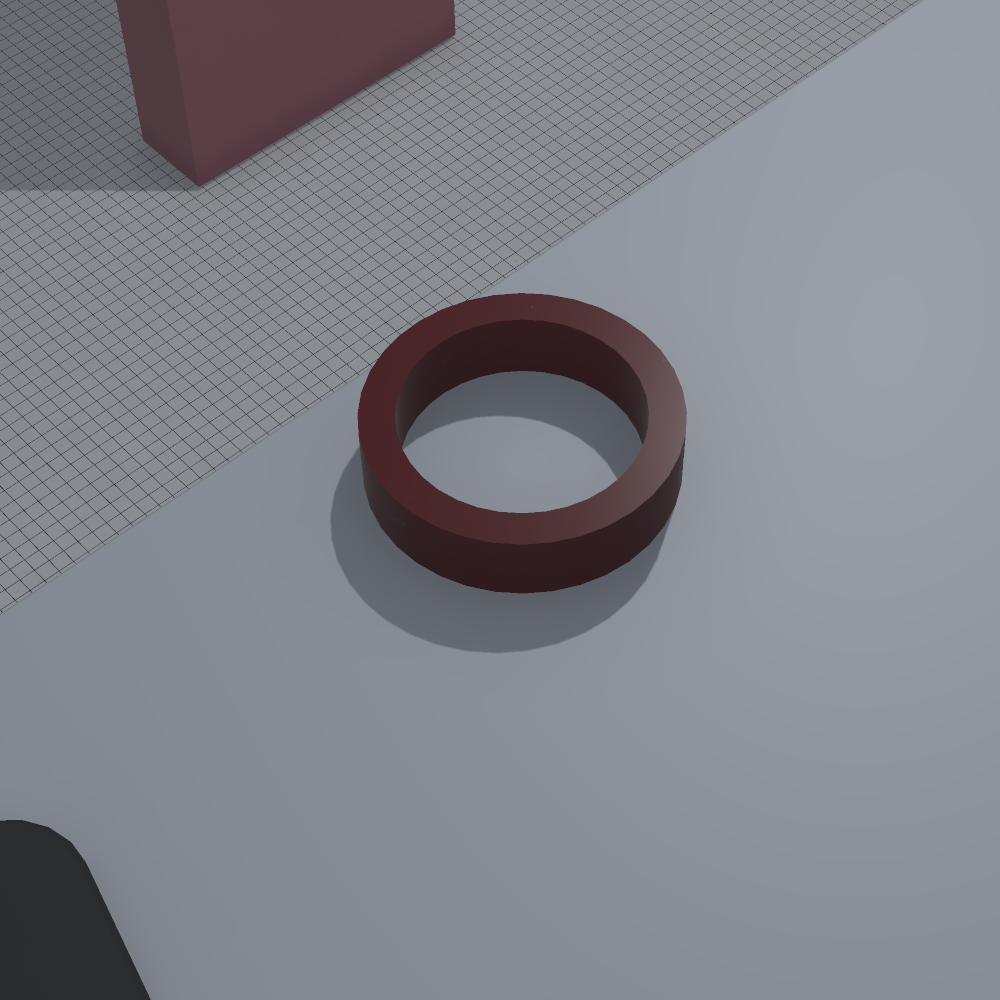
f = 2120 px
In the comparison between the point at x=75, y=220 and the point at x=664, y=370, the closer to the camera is the point at x=664, y=370.
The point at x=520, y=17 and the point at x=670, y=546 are 1.18 m apart.
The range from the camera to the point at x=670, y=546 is 0.63 m.
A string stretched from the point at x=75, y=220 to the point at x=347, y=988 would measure 1.15 m.
